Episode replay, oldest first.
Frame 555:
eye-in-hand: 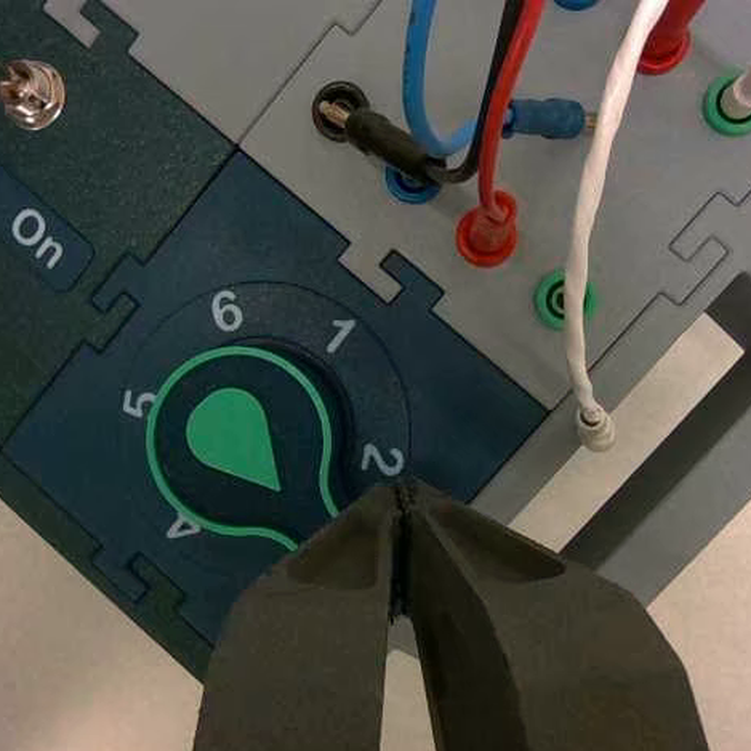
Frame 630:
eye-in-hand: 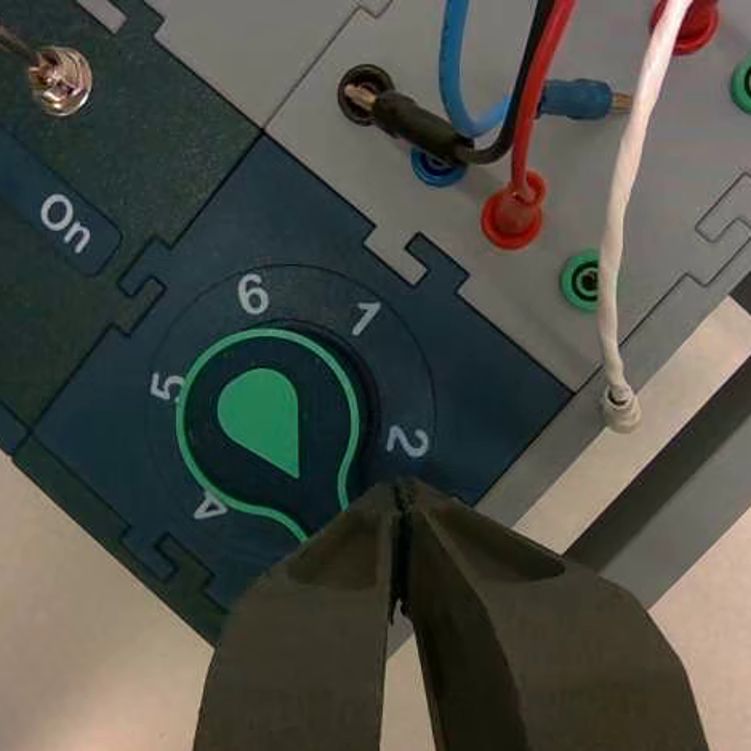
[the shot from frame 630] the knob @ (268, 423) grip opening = 41 millimeters
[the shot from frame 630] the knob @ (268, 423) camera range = 151 millimeters
